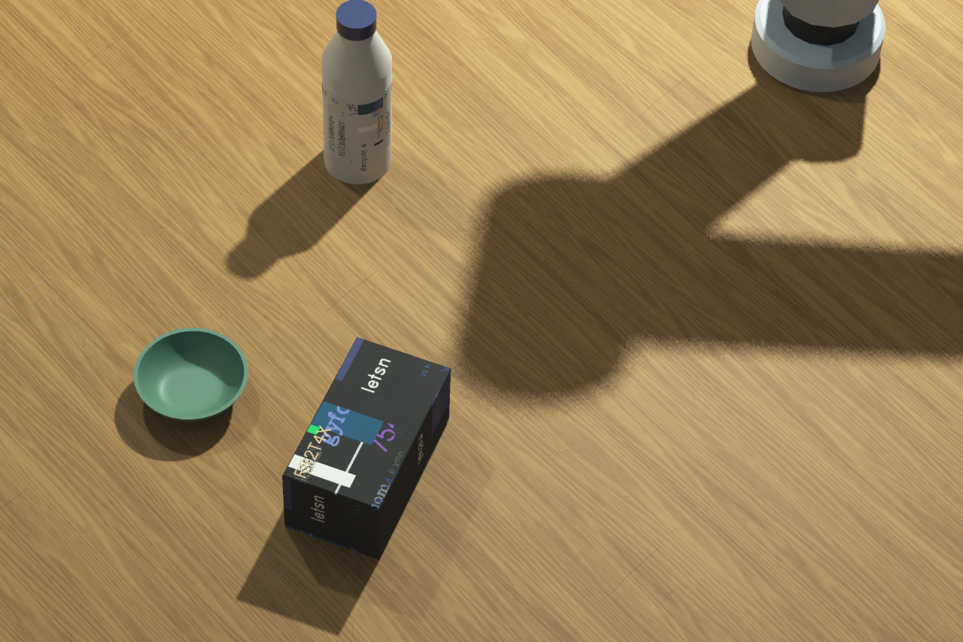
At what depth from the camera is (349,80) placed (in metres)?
2.00

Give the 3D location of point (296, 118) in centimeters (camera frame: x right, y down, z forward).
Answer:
(-14.7, -16.1, 213.5)

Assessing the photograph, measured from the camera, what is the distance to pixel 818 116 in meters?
2.15

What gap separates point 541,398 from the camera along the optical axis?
1.97 m

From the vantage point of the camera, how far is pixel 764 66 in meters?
2.17

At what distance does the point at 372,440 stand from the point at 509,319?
19.8 cm

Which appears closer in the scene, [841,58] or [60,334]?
[60,334]

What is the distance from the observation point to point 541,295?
2.03m

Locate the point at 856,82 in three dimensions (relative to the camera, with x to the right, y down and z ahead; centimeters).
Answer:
(30.2, -19.2, 216.7)

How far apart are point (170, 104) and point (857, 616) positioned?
69.0 cm

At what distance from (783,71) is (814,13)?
2.67 inches

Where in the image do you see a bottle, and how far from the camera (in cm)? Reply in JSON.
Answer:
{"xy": [356, 97], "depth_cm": 201.6}

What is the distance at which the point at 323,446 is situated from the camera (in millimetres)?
1863

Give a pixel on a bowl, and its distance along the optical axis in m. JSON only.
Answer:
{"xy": [190, 374], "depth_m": 1.972}

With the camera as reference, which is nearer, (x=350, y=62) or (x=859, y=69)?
(x=350, y=62)

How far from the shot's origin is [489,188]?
2096mm

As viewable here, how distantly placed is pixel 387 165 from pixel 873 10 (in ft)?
1.30

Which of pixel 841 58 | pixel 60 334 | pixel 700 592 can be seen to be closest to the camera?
pixel 700 592

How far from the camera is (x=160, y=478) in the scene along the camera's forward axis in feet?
6.30
